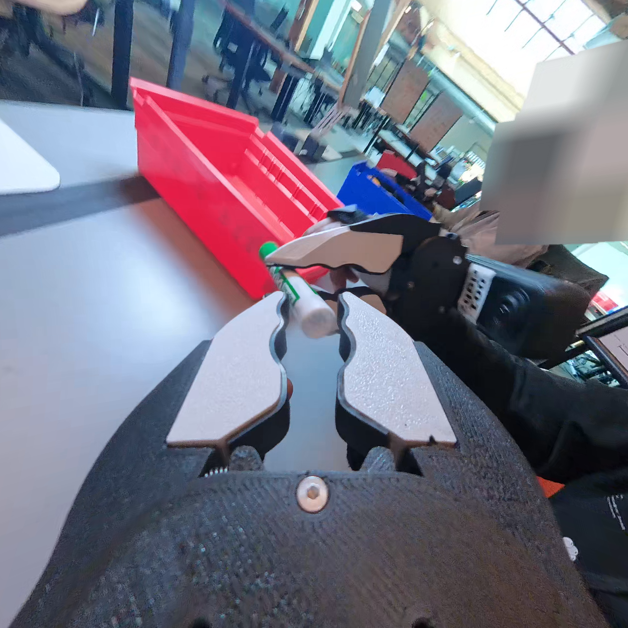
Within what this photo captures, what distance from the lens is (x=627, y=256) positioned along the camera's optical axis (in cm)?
420.6

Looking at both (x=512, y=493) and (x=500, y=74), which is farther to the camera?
(x=500, y=74)

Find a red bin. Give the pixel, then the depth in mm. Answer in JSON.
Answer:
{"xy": [217, 190], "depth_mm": 292}

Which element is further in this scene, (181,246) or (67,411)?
(181,246)

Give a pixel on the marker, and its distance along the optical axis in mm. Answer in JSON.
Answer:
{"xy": [314, 314], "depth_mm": 128}

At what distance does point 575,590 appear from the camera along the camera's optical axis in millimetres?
42

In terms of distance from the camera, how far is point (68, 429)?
0.589ft

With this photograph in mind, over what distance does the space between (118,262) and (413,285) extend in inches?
11.52

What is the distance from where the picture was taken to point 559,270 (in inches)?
36.32

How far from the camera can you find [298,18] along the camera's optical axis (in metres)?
4.015

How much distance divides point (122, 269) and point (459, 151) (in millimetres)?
5738

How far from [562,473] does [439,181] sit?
35.27 inches

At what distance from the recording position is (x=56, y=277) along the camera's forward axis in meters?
0.235

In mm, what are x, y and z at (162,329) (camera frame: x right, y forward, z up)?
(-148, 258, -15)

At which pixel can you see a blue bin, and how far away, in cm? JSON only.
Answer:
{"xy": [370, 193], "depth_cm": 68.9}

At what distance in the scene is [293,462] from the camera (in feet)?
0.804

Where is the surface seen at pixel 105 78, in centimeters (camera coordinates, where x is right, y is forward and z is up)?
(-155.8, 196.5, 175.5)

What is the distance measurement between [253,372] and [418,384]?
0.050 m

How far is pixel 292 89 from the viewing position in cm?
340.0

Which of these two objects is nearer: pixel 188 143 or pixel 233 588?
pixel 233 588
